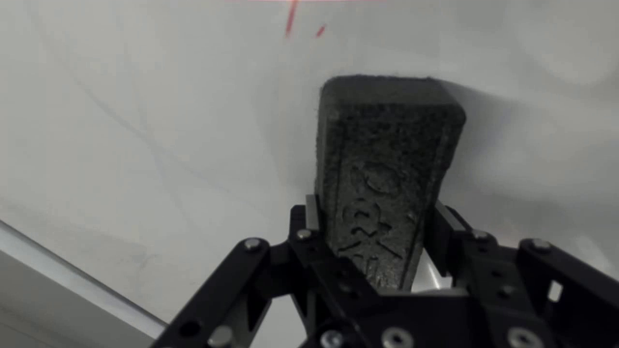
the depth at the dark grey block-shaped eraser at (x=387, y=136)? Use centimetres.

12.1 cm

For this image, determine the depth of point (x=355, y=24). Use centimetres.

13.6 cm

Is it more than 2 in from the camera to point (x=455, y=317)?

Yes

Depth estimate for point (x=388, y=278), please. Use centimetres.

15.7 cm

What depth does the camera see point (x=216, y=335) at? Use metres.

0.087 m

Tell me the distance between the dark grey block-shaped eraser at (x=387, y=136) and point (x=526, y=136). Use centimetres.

8.3 cm

